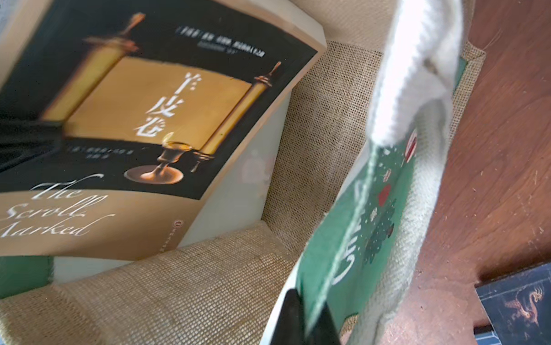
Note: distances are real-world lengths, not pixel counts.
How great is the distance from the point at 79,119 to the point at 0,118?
0.026 m

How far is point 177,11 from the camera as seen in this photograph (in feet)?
0.395

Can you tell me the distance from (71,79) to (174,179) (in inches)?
3.70

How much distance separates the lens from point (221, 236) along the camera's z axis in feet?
0.999

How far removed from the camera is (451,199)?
255 millimetres

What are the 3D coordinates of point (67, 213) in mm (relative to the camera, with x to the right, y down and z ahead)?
(-119, 20, 199)

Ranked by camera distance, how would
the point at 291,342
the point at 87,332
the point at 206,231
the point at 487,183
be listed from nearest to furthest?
the point at 291,342
the point at 87,332
the point at 487,183
the point at 206,231

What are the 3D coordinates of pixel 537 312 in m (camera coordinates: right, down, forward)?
(0.193, 0.096, 0.217)

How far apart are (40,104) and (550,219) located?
1.070 ft

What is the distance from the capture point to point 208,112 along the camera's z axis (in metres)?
0.182

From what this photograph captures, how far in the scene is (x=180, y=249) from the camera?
10.97 inches

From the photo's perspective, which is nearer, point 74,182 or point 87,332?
point 74,182

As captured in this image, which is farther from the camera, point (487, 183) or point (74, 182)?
point (487, 183)

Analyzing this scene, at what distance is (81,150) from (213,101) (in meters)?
0.068

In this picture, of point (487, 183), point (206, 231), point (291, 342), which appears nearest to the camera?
point (291, 342)

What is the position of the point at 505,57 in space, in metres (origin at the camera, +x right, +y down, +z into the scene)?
(0.193, -0.089, 0.228)

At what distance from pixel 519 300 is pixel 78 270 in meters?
0.319

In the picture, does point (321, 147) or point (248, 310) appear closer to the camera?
point (248, 310)

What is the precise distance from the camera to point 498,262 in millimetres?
239

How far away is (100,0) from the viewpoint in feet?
0.357

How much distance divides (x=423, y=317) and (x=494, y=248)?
8.4 cm

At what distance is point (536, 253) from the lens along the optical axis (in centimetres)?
22.6

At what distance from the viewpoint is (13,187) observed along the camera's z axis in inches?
6.60
